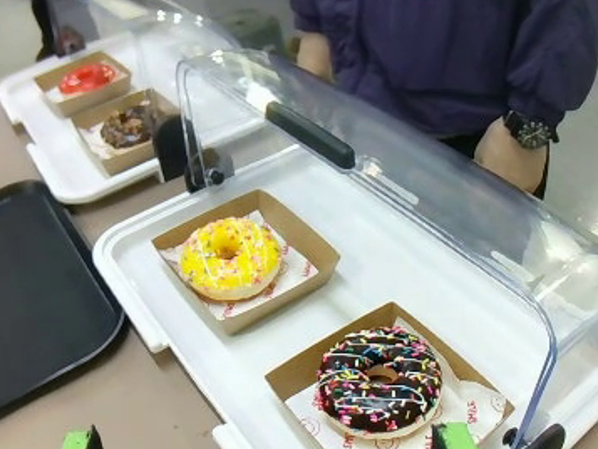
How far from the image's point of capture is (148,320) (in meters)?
0.511

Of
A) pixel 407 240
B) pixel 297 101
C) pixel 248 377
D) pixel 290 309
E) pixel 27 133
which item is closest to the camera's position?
pixel 297 101

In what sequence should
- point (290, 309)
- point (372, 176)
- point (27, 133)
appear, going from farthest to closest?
point (27, 133)
point (290, 309)
point (372, 176)

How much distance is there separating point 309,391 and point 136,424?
5.60 inches

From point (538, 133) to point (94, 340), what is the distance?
0.555 meters

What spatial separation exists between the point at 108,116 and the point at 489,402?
2.160 ft

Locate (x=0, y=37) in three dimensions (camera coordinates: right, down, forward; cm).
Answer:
(-176.1, -111.8, 317.6)

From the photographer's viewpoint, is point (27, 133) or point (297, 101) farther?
point (27, 133)

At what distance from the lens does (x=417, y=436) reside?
41.9cm

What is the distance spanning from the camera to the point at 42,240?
650 mm

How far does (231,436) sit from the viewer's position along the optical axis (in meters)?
0.416

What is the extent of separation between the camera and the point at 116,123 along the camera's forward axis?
2.554 feet

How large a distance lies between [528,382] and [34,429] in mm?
410

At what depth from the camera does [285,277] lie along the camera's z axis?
1.842 ft

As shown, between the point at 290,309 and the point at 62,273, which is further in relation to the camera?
the point at 62,273

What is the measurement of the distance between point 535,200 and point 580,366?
11.1 centimetres

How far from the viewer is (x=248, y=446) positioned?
40.9cm

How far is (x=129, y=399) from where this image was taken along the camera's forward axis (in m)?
0.477

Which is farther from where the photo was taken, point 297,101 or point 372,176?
point 297,101

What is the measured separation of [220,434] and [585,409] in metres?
0.273

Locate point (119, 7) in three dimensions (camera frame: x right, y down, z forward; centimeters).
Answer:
(-20.8, -25.4, 65.5)

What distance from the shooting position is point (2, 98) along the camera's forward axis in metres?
0.908

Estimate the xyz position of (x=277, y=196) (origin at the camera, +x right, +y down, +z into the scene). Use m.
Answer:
(-0.024, -0.031, 0.675)
